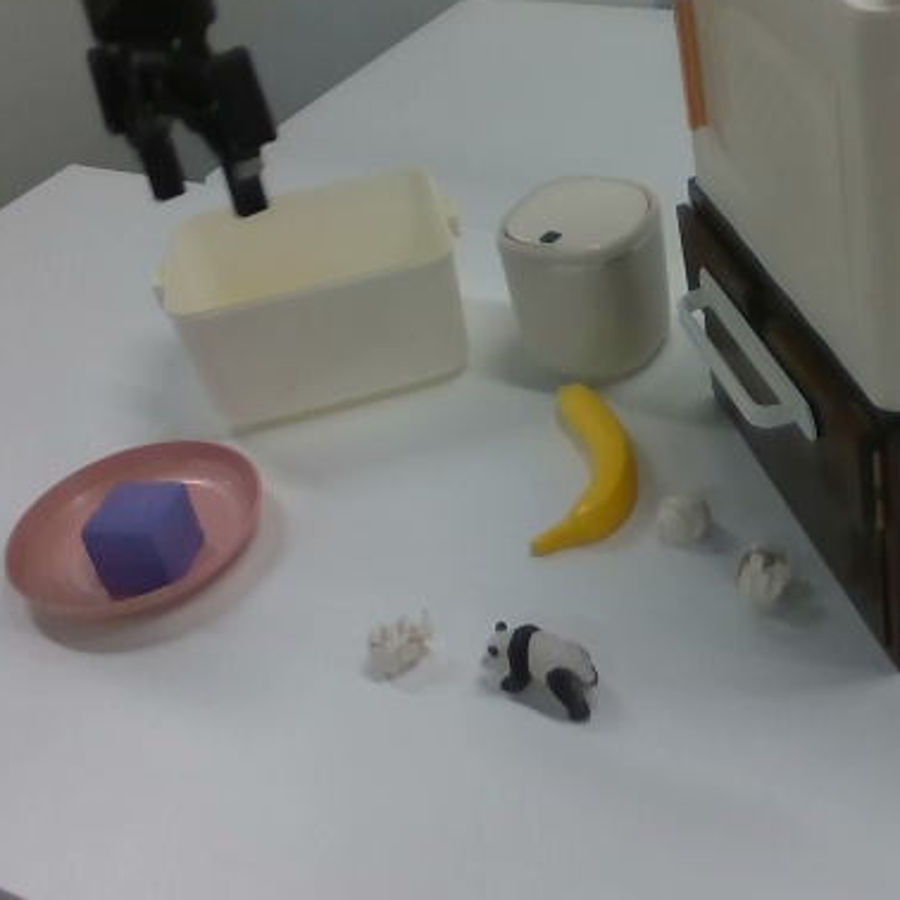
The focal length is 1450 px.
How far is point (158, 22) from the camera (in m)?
0.845
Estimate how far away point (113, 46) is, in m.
0.853
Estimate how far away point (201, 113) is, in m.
0.870
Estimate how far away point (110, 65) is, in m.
0.922
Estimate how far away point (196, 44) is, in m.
0.861
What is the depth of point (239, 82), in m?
0.851
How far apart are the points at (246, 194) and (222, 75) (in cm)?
7.7
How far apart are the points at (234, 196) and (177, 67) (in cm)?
8.3
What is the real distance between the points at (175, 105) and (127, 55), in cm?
5.6
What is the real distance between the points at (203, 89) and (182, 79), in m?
0.015
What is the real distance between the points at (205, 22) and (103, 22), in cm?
5.8
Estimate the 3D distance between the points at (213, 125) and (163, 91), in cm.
3.6
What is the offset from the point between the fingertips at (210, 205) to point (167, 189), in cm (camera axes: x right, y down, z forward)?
-3.5, -1.3, 2.3
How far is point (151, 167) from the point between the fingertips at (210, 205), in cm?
5.1
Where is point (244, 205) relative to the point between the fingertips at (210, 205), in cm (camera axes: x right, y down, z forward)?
3.2, 0.3, -3.9
